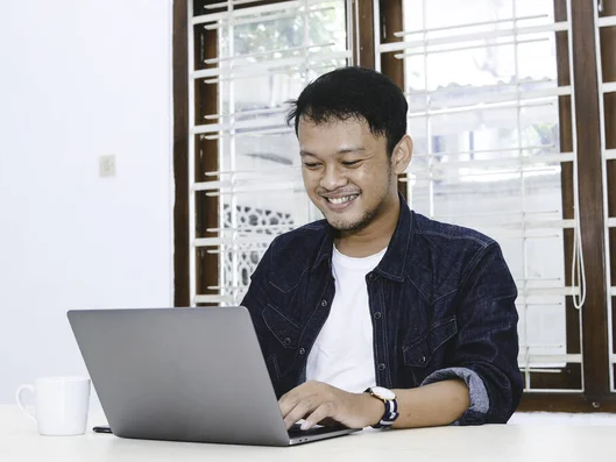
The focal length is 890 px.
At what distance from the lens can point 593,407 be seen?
2564 millimetres

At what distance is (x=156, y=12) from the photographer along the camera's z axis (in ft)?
10.6

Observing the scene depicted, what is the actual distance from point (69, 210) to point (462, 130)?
4.84 feet

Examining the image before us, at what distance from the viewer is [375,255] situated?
1814mm

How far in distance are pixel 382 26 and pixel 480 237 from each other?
1488mm

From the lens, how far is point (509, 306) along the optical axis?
1584mm

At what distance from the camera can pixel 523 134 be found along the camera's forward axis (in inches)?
109

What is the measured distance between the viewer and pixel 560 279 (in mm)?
2673

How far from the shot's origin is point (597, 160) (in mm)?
2609

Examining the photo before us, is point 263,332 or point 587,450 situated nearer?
point 587,450

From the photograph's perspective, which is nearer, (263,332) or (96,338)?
(96,338)

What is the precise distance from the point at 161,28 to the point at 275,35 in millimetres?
416

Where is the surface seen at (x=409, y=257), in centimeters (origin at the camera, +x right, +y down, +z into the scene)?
(20, 5, 174)

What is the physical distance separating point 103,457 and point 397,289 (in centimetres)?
78

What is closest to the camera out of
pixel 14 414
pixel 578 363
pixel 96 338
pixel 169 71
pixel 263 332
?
pixel 96 338

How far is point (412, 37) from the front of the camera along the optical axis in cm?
301

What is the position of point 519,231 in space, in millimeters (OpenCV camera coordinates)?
(631, 0, 2661)

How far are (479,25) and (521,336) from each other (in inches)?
37.8

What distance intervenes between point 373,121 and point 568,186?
3.85 ft

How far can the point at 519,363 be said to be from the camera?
266 cm

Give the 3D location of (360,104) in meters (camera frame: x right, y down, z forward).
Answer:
(0.10, -0.24, 1.72)

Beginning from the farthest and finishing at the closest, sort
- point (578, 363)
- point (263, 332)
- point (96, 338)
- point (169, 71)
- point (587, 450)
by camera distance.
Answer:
point (169, 71)
point (578, 363)
point (263, 332)
point (96, 338)
point (587, 450)

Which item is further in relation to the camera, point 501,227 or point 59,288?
point 59,288
